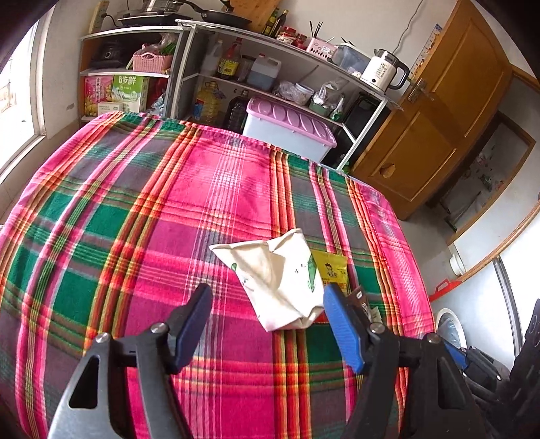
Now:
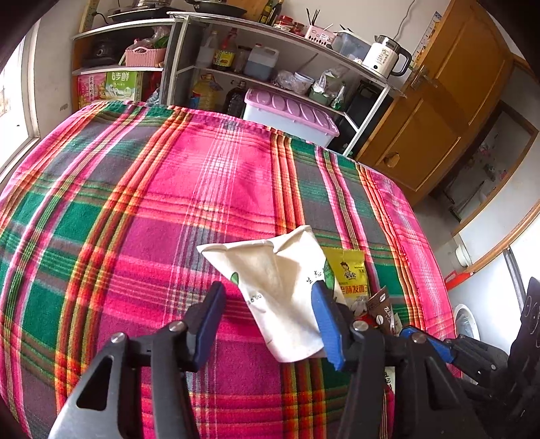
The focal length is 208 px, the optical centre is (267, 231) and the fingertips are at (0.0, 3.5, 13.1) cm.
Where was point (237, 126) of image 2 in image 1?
[241, 143]
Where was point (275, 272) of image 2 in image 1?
[269, 265]
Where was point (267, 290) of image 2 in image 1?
[261, 278]
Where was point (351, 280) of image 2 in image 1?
[332, 278]
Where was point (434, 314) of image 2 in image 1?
[412, 312]
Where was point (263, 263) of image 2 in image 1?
[259, 258]
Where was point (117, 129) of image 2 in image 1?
[136, 140]
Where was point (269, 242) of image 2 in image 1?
[265, 242]
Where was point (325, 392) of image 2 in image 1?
[308, 365]
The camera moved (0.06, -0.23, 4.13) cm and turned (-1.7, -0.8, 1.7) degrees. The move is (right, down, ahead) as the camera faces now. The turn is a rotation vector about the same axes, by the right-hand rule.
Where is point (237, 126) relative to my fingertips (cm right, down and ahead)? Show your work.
In image 1: (241, 143)
Lens distortion: too large to triangulate
Depth ≈ 25.2 cm
Right of the camera ≈ -3.9 cm
Down from the camera ≈ -14.2 cm
Offset = (right, down, depth) − fingertips = (-3.9, -14.2, 25.2) − (0.0, 3.5, 13.1) = (-3.9, -17.7, 12.1) cm
Between the fingers? no
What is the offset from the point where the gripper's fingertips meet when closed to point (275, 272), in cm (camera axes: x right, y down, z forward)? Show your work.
In image 1: (269, 265)
Lens distortion: too large to triangulate
Depth ≈ 12.3 cm
Right of the camera = (x − centre x) × depth / focal length = (275 − 267) × 12.3 / 208 = 0.5 cm
Down from the camera = (y − centre y) × depth / focal length = (272 − 231) × 12.3 / 208 = 2.4 cm
Offset = (right, down, depth) − fingertips = (0.5, 2.4, 12.3) − (0.0, 3.5, 13.1) = (0.5, -1.1, -0.8) cm
Between the fingers? maybe
